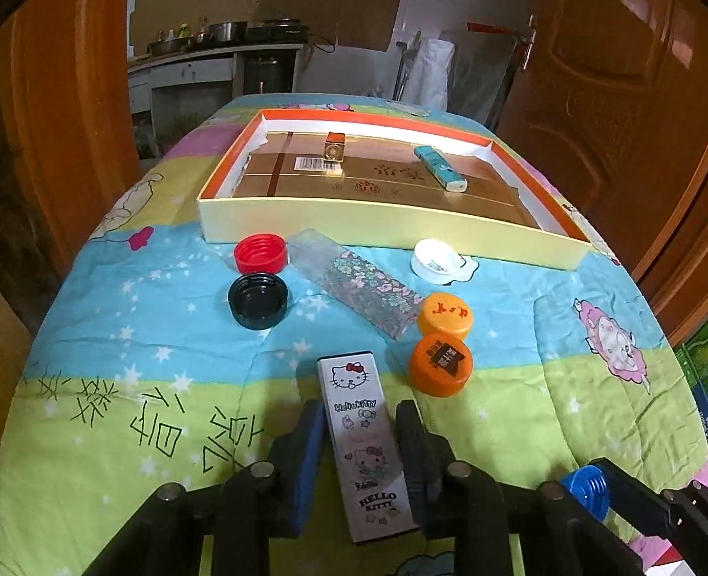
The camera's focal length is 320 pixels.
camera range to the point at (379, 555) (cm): 8.4
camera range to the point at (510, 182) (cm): 32.6
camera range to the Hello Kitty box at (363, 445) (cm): 10.5
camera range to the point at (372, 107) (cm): 50.4
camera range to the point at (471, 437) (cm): 12.2
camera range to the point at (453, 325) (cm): 15.3
